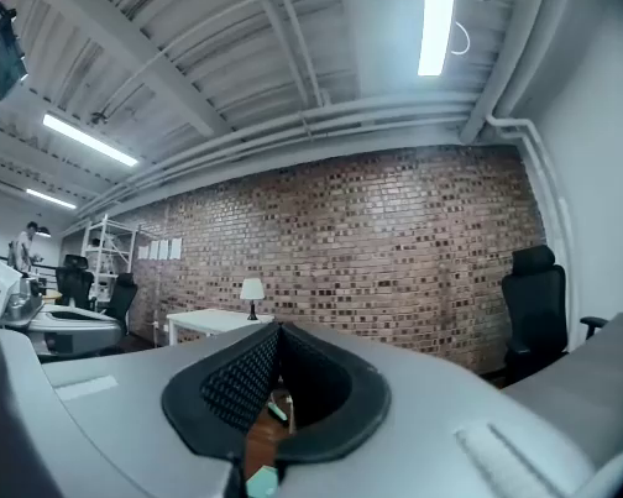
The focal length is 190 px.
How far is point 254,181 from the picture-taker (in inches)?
78.82

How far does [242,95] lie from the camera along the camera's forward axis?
1.469 m

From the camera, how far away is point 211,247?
1.982m

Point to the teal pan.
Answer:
(261, 483)

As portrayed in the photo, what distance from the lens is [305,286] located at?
172.0 centimetres

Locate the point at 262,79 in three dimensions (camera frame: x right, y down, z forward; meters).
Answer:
(-0.413, -1.622, 1.321)

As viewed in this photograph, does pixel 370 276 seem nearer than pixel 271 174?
Yes

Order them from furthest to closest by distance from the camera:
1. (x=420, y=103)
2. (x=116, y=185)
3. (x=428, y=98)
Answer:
(x=116, y=185) → (x=420, y=103) → (x=428, y=98)

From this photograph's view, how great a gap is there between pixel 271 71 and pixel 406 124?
4.512 ft

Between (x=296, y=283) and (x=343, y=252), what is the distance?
52.0 cm

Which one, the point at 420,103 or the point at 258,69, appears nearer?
the point at 258,69

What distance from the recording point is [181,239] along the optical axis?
6.910 feet

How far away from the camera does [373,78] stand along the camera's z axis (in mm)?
1170

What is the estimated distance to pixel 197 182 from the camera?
218.3cm

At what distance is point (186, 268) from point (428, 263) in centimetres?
264.0

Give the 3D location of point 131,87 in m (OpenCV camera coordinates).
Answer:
(-1.734, -1.608, 0.901)

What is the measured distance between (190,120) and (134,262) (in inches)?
99.64

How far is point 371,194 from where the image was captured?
171.8cm
